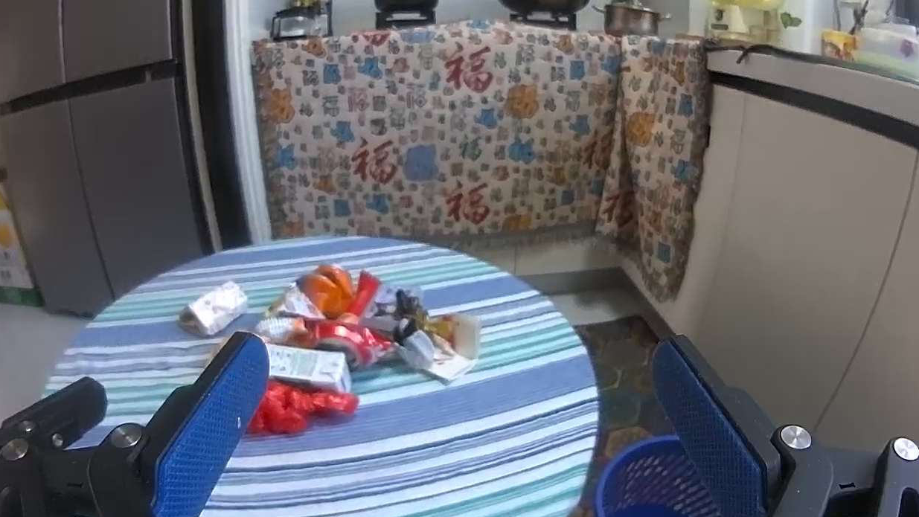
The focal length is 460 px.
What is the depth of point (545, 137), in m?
1.17
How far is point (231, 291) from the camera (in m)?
0.53
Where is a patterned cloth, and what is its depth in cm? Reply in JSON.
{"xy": [451, 132], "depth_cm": 114.2}
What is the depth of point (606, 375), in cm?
105.5
